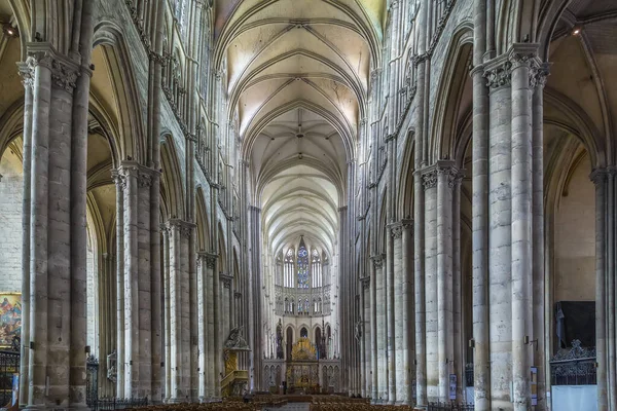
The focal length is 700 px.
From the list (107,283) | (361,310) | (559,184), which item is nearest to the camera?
(559,184)

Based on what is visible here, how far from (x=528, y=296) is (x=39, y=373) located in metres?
10.9

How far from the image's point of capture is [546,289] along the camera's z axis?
104 ft

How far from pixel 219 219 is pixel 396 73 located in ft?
50.3

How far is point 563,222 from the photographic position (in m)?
32.5

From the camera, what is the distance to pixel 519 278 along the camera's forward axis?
52.0ft

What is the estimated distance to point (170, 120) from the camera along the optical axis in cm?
2923

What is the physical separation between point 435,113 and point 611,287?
27.8ft

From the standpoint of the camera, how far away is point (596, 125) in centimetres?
2570

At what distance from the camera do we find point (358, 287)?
59906mm

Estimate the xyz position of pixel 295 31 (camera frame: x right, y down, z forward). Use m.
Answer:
(-0.89, -12.05, 48.72)

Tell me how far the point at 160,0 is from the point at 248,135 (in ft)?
108

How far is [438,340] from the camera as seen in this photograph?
941 inches

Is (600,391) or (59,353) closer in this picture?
(59,353)

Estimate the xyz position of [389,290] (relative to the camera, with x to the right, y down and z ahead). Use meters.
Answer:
(3.98, 4.18, 34.72)

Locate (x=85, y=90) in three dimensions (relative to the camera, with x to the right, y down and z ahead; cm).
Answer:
(-545, -281, 1725)

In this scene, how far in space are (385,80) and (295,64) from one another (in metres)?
15.1

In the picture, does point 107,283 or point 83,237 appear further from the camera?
point 107,283

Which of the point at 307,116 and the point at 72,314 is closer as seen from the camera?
the point at 72,314

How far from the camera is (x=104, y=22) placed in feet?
64.8

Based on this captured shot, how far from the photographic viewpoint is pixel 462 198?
127ft

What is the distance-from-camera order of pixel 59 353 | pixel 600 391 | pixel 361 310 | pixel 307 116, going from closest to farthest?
pixel 59 353, pixel 600 391, pixel 361 310, pixel 307 116

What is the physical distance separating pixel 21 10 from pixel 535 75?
1257 centimetres
